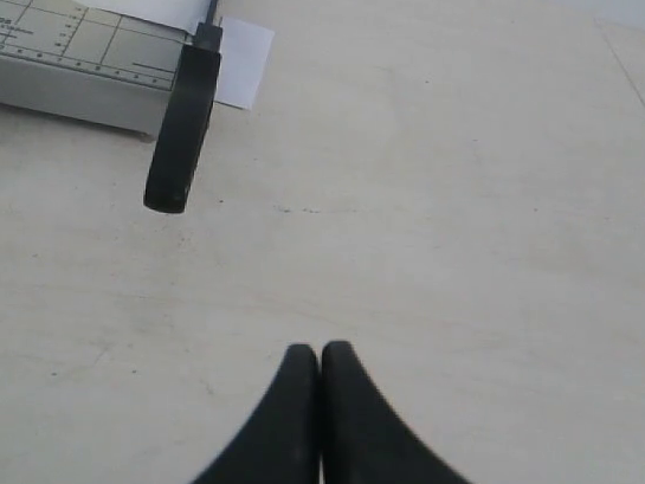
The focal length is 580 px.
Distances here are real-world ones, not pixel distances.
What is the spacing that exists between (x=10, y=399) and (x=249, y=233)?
0.14 meters

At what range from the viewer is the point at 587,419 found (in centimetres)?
30.2

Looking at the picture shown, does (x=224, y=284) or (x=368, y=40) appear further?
(x=368, y=40)

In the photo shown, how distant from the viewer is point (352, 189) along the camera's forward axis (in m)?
0.36

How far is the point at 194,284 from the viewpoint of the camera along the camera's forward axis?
287mm

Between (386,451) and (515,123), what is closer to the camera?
(386,451)

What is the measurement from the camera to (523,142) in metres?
0.45

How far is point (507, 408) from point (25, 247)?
0.800 feet

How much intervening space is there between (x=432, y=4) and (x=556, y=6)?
176 mm

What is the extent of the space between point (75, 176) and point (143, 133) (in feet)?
0.17

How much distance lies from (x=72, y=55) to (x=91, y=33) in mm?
24

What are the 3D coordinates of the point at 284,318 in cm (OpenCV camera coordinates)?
(-1.9, 3.8, 28.9)

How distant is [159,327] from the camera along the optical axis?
10.54 inches

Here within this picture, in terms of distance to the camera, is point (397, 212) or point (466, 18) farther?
point (466, 18)

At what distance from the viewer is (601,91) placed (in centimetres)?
54.4

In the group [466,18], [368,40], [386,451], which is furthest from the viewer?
[466,18]

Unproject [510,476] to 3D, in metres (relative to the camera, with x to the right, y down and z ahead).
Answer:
(0.085, 0.106, 0.269)

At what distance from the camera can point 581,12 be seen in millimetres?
651

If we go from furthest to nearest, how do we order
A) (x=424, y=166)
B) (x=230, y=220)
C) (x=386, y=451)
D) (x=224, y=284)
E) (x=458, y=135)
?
(x=458, y=135)
(x=424, y=166)
(x=230, y=220)
(x=224, y=284)
(x=386, y=451)

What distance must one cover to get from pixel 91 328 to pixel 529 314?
23.3cm

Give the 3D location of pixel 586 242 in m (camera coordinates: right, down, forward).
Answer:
(0.176, 0.000, 0.393)

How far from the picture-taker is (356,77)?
1.463ft

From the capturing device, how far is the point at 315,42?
46.2 cm
